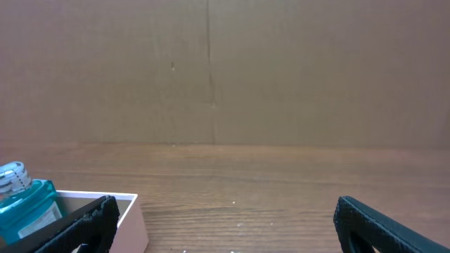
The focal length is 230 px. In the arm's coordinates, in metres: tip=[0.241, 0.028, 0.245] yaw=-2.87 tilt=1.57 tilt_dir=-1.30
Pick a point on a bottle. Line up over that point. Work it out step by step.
Bottle: pixel (30, 211)
Going straight down, the gripper lands: below the image
Error right in the image ~ -0.259 m
Error up in the image ~ 0.147 m
Image right, in the arm's axes = (cos(yaw), sin(yaw)) = (cos(-2.87), sin(-2.87)) = (-0.963, -0.268)
Image up, in the arm's axes = (-sin(yaw), cos(yaw)) = (0.268, -0.963)
Move = error right * image right + error up * image up = -0.259 * (-0.963, -0.268) + 0.147 * (0.268, -0.963) = (0.289, -0.072) m
New position = tip + move = (0.241, 0.028) + (0.289, -0.072) = (0.530, -0.044) m
Length of the move = sqrt(0.289**2 + (-0.072)**2) = 0.298 m
Lined up already (within 0.02 m)? 0.298 >= 0.02, so no
